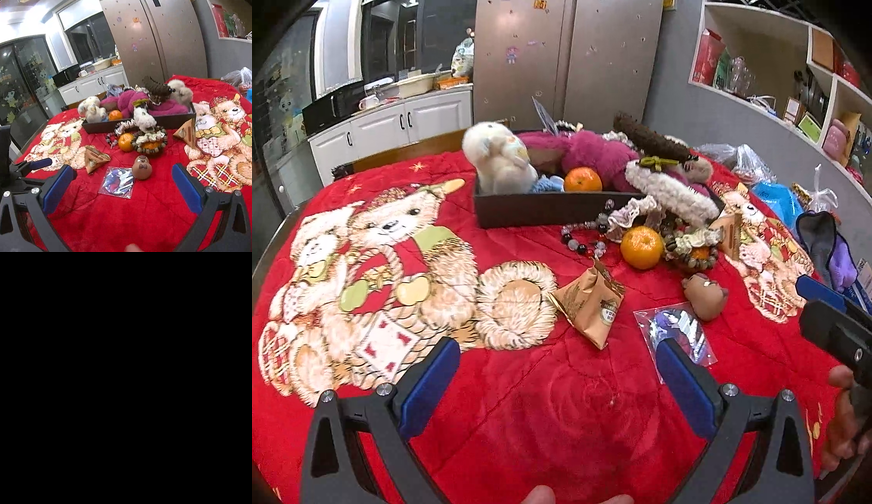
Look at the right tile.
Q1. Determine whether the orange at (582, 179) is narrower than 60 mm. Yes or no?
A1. Yes.

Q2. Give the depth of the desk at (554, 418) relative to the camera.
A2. Around 125 mm.

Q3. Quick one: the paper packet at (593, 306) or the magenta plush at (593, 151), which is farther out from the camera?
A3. The magenta plush.

